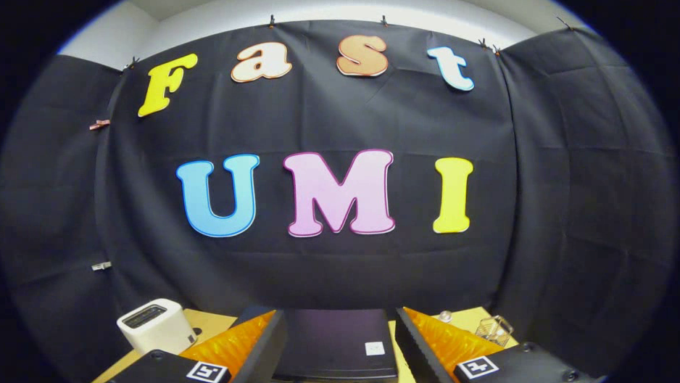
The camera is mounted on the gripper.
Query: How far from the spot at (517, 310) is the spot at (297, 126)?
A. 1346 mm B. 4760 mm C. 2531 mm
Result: A.
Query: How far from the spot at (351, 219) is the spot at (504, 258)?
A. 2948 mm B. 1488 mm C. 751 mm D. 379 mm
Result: C.
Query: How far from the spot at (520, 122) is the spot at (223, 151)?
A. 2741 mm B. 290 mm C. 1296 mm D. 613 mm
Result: C.
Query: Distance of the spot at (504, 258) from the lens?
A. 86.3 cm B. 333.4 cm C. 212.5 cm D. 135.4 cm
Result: A.
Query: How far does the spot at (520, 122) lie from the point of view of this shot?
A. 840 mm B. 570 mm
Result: A.
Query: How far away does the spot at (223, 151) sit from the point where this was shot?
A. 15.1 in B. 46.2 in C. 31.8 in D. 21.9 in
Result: C.
